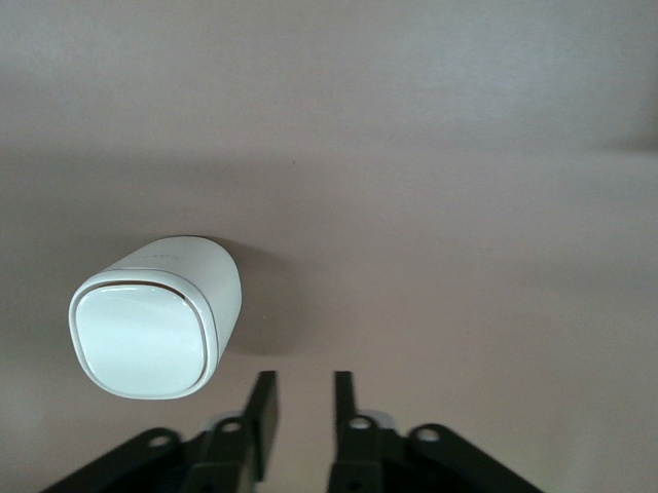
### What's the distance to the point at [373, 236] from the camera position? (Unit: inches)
18.1 inches

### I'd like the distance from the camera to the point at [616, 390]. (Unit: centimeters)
51.8 centimeters

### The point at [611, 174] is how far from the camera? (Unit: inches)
16.9 inches

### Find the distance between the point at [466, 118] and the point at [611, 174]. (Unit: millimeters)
174 millimeters

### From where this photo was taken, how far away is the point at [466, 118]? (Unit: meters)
0.415 meters

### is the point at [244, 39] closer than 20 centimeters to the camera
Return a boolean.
false

